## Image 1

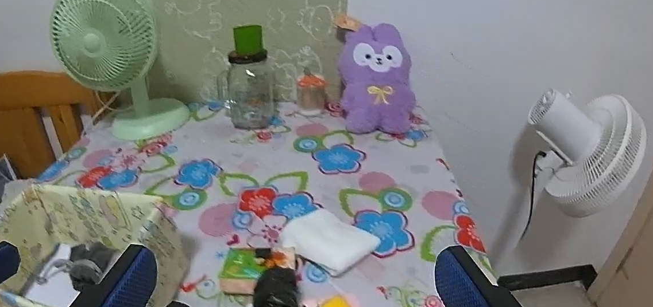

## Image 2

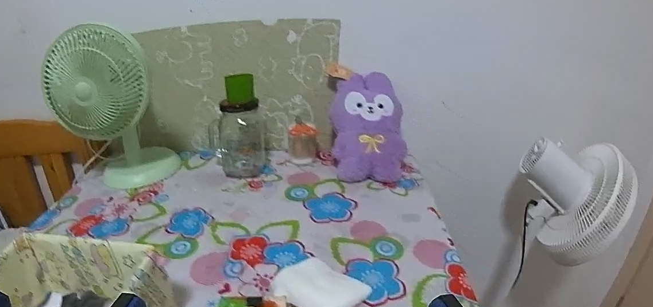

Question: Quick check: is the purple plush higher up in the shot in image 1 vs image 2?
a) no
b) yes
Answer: b

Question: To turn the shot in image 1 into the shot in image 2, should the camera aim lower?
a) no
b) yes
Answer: a

